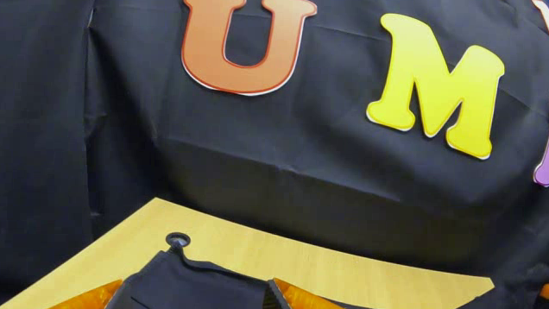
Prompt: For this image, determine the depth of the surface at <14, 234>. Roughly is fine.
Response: Roughly 52 cm from the viewpoint.

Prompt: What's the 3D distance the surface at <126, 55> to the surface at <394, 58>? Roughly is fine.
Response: It's about 66 cm.

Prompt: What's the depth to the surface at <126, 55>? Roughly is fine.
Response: Roughly 61 cm.

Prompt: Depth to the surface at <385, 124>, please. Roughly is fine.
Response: Somewhere near 60 cm.

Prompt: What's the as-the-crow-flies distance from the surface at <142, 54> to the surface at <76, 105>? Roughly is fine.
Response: I'd say 26 cm.

